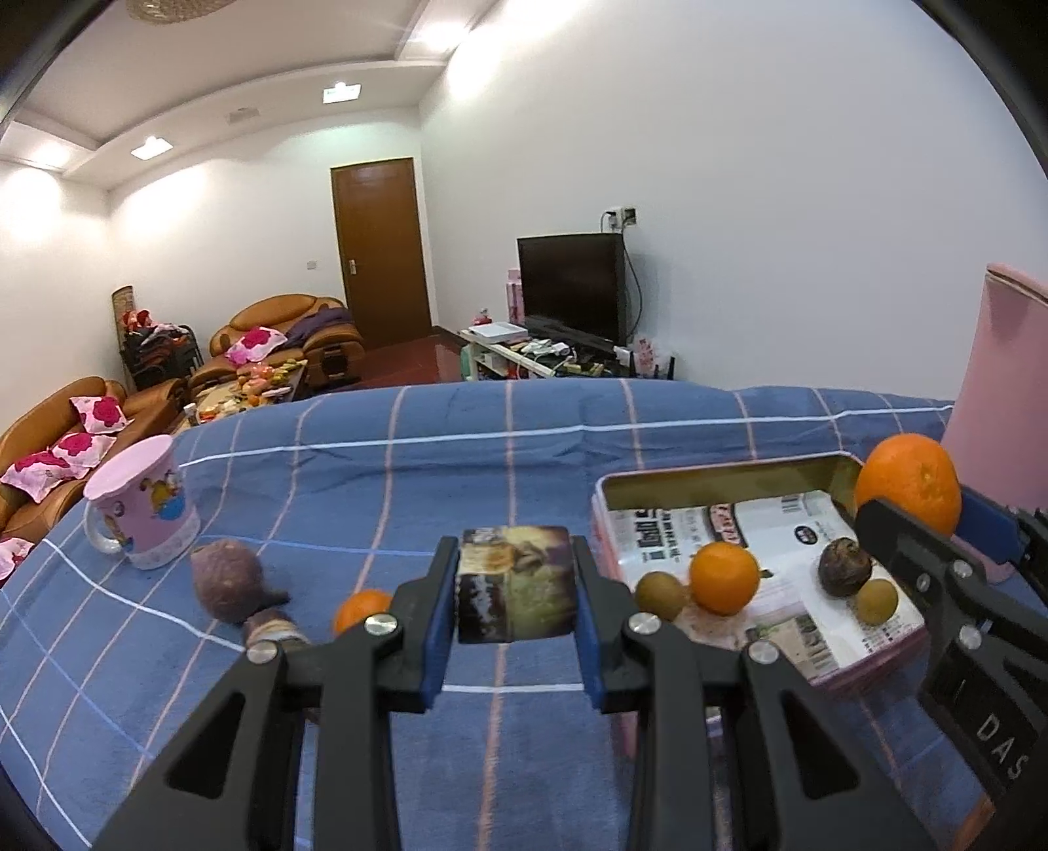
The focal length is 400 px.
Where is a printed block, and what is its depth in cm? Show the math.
Position in the image: (514, 583)
Opposite edges: (457, 587), (575, 581)
Size in the image = sqrt((575 - 457)^2 + (587 - 581)^2) = 118 px
True size ≈ 2.9 cm
Depth = focal length * true size / size in the image = 400 * 2.9 / 118 = 9.8 cm
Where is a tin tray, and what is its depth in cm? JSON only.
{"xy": [720, 473], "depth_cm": 22.5}
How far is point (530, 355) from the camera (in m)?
1.755
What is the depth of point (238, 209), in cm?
277.4
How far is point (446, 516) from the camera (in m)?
0.267
